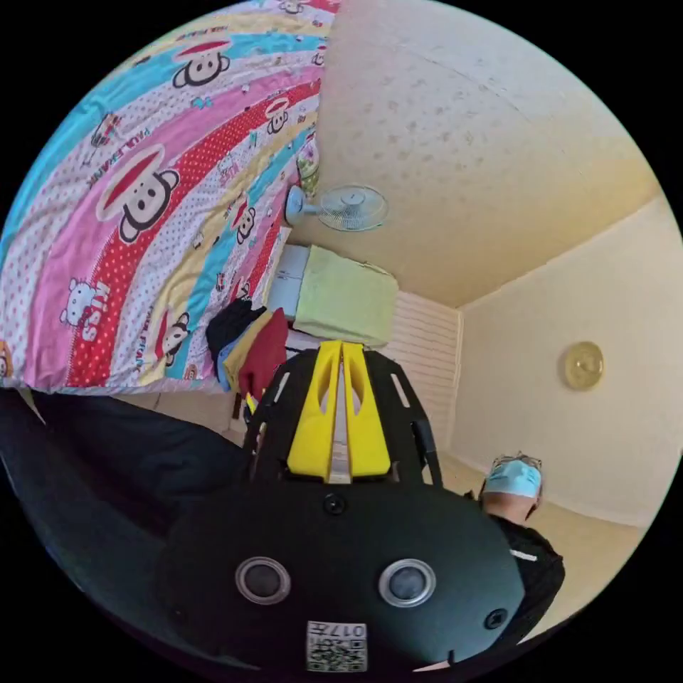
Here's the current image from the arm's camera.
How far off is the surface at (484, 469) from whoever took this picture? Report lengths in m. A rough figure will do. The surface at (484, 469) sits about 1.89 meters away.
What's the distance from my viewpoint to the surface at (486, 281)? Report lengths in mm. Somewhere near 2177 millimeters.
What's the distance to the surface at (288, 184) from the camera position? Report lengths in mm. The camera is 1016 millimeters from the surface at (288, 184).
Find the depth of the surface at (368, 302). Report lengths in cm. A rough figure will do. I'd say 248 centimeters.
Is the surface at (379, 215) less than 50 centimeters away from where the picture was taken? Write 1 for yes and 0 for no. 0
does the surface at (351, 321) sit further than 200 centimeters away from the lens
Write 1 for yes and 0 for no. 1
